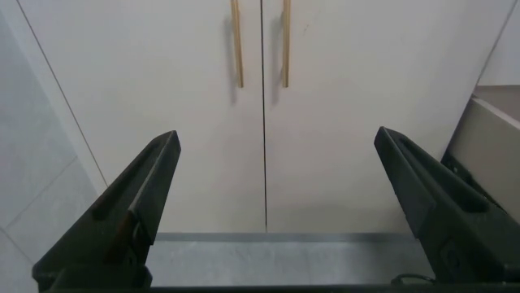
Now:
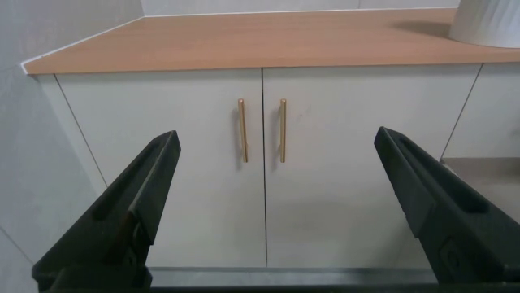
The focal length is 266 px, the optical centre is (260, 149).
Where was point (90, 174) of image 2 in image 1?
[61, 111]
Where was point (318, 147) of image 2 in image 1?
[326, 71]
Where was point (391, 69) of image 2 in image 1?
out of view
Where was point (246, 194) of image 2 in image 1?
[242, 136]
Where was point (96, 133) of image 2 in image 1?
[64, 53]
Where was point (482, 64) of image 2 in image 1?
out of view
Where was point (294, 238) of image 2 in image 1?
[297, 195]
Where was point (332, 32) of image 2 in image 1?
out of view
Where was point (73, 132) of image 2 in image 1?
[37, 52]
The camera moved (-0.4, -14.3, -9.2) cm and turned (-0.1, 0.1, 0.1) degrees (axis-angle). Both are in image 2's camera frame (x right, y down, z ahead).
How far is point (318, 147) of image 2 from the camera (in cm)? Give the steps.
Same point in image 1: (326, 71)
Lens distortion: small
Corrected for the turn = (326, 71) rotated by (0.1, -0.1, -0.1) degrees = (325, 70)
Shift in y = 70 - 147 = -77 px
Pixels from centre = 70 - 149 = -79 px
Depth = (focal length × move down - pixels from centre × move ahead) / shift = (266 × (-14.3) - (-79) × (-9.2)) / (-77) = (-3803.8 - 726.8) / (-77) = -4530.6 / (-77) = 58.8 cm
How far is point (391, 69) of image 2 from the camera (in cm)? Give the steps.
Same point in image 1: out of view, so can't triangulate
Estimated depth ≈ 48.2 cm
